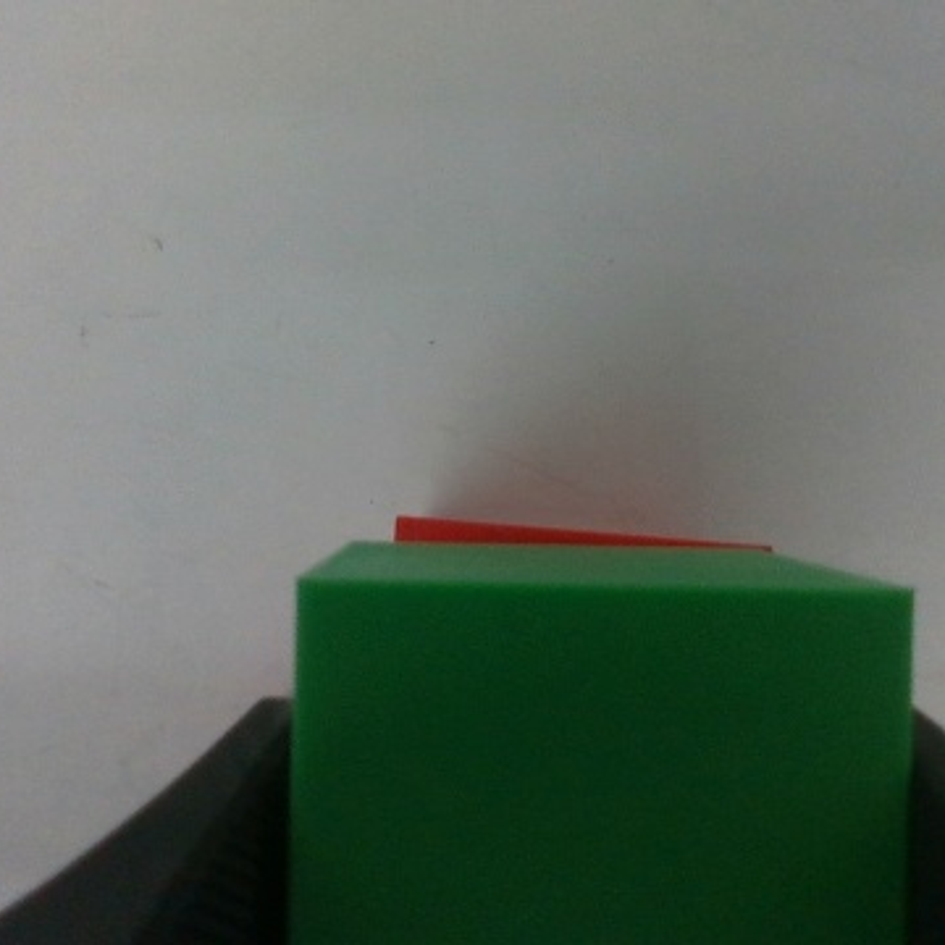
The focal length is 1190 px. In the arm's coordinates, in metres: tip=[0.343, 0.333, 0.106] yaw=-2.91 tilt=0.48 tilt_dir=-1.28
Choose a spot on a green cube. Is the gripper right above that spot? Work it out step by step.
Green cube: at (602, 744)
Spot straight below the gripper: (575, 786)
Error right in the picture: about 0.002 m
Error up in the picture: about 0.006 m
Picture right, in the arm's axes = (cos(yaw), sin(yaw)) = (cos(-2.91), sin(-2.91)) = (-0.973, -0.230)
Picture up, in the arm's axes = (-sin(yaw), cos(yaw)) = (0.230, -0.973)
Move = error right * picture right + error up * picture up = 0.002 * (-0.973, -0.230) + 0.006 * (0.230, -0.973) = (-0.001, -0.006) m
New position = tip + move = (0.343, 0.333) + (-0.001, -0.006) = (0.342, 0.327) m
Distance to move = sqrt((-0.001)^2 + (-0.006)^2) = 0.006 m
Lined up (within 0.02 m)? 0.006 < 0.02, so yes
